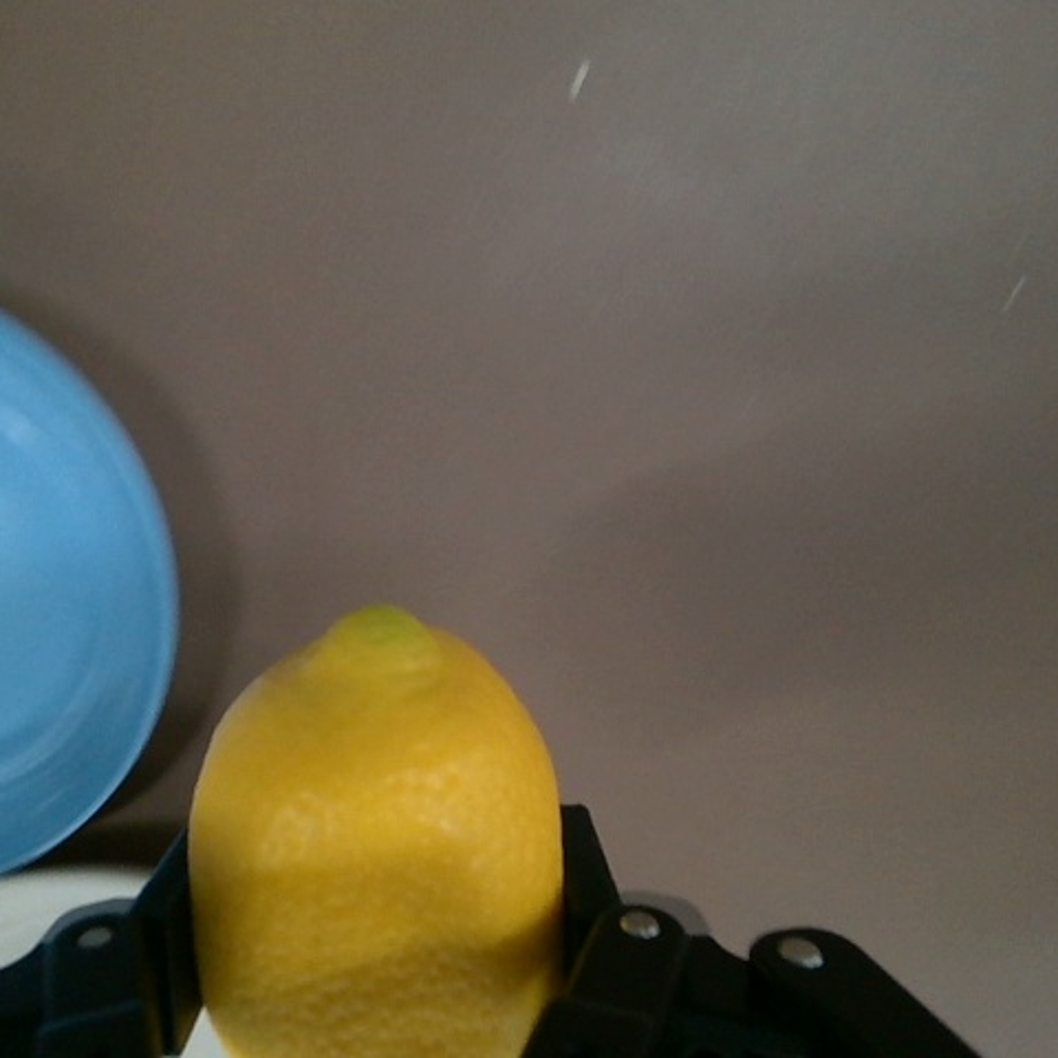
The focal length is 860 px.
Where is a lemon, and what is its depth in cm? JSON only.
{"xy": [375, 843], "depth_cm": 11.1}
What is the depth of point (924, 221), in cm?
27.0
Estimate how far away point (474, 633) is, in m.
0.29
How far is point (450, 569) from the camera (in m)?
0.28
